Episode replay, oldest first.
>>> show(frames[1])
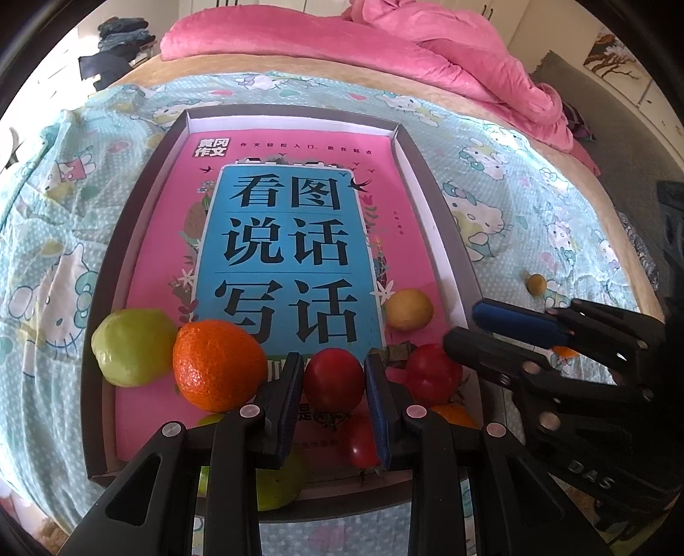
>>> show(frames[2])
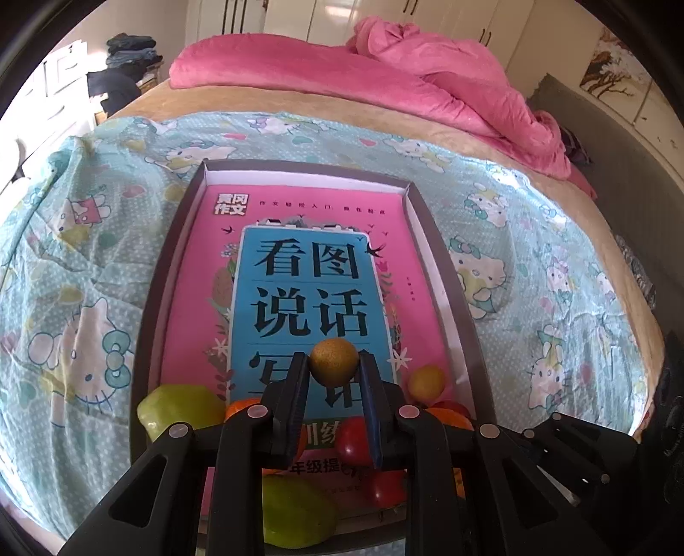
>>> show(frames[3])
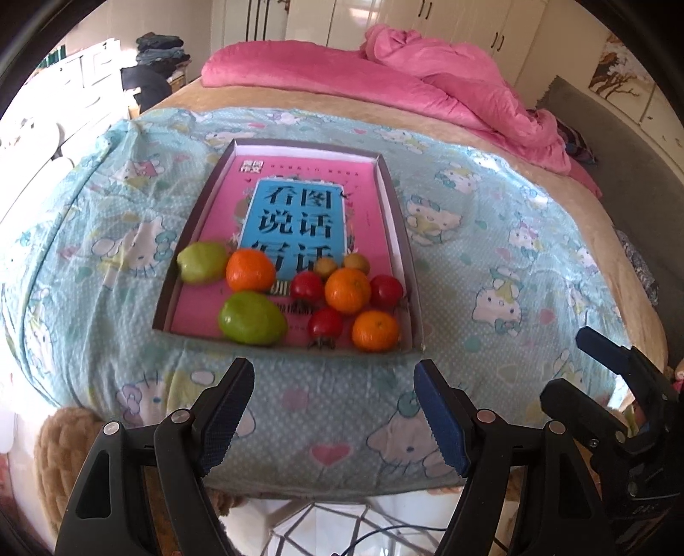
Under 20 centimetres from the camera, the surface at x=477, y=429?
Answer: Yes
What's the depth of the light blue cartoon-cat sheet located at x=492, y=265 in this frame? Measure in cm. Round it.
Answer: 33 centimetres
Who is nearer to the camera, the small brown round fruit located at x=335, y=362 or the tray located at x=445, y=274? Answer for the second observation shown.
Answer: The small brown round fruit
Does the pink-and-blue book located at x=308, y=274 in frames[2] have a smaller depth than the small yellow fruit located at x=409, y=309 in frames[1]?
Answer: No
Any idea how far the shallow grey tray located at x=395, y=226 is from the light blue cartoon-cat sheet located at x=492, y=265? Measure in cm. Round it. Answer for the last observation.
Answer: 16 centimetres
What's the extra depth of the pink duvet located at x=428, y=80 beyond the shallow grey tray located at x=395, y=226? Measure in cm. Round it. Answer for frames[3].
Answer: 41 centimetres
